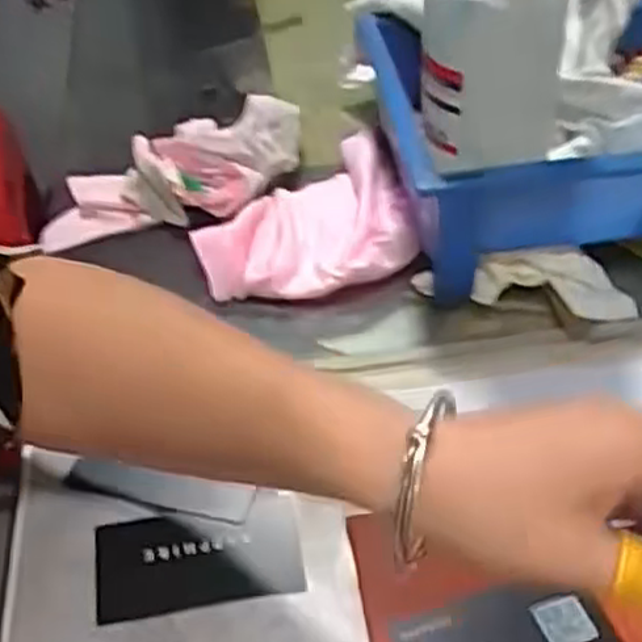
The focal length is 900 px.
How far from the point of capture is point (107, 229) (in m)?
0.608

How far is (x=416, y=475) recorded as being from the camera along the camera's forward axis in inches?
11.34

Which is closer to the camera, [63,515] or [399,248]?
[63,515]

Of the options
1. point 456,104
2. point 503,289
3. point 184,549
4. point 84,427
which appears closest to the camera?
point 84,427

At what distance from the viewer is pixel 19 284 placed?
35.8 cm

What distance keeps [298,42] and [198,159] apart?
0.265 meters

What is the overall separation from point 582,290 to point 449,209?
9.7 centimetres

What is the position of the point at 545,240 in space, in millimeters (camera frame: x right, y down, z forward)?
(131, -47, 520)

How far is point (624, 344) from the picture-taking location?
0.498 metres

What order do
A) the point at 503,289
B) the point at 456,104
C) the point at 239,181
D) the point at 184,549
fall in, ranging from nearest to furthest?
the point at 184,549 < the point at 456,104 < the point at 503,289 < the point at 239,181

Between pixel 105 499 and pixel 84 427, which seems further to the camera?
pixel 105 499

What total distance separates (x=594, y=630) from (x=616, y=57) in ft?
1.353

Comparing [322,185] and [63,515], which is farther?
[322,185]

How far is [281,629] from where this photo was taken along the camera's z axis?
14.66 inches

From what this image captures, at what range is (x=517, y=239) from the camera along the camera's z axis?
1.697 ft

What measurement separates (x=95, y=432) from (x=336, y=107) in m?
0.478

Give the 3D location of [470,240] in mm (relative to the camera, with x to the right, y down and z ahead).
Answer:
(87, -46, 520)

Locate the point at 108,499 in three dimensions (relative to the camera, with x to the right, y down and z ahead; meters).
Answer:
(-0.099, 0.084, 0.425)

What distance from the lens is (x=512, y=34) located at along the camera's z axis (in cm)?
47.8

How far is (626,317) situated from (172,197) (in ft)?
0.970

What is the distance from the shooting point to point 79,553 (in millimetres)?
404

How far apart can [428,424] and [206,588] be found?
0.152 m

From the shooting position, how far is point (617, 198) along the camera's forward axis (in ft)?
1.629
